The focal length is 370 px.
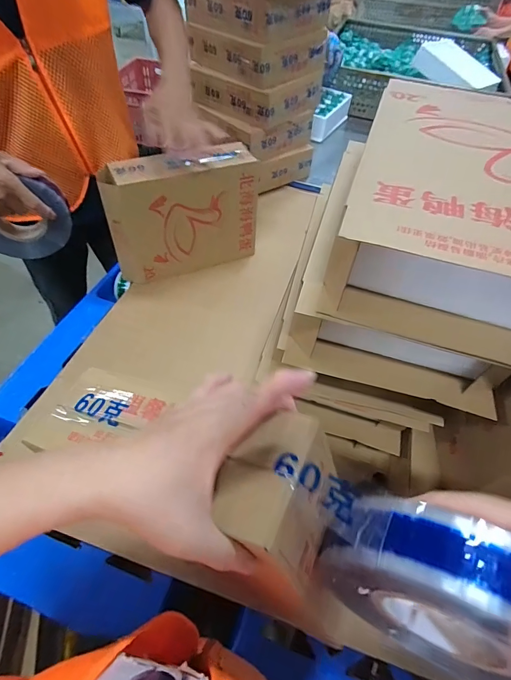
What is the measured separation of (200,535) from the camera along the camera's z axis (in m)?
0.201

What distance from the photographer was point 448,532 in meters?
0.209

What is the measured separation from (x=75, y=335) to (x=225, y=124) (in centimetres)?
69.7

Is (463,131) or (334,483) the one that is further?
(463,131)

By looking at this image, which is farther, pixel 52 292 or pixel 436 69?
pixel 436 69

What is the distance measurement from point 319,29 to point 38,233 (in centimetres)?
86.3

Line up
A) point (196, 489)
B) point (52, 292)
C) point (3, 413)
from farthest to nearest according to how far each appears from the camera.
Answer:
point (52, 292) > point (3, 413) > point (196, 489)

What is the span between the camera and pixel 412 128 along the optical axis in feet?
1.341

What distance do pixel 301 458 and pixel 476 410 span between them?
0.921ft

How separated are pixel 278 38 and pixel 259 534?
107.1 centimetres

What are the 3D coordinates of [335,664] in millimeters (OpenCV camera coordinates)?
(102, 418, 478)

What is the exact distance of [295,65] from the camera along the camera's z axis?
95.5cm

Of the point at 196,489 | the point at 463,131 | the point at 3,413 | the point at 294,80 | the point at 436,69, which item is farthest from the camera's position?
the point at 436,69

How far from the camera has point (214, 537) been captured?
20.4 cm

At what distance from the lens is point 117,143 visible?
0.846 metres

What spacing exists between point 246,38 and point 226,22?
7.6 cm

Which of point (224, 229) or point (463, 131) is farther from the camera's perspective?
point (224, 229)

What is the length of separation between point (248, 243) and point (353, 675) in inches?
32.74

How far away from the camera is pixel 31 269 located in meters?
1.032

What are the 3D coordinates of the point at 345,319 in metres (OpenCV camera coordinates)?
(0.087, -0.020, 0.357)

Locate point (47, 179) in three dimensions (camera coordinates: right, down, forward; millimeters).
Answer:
(-376, -290, 669)

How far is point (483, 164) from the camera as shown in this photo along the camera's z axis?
0.365 meters

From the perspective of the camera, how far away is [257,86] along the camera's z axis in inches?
37.20
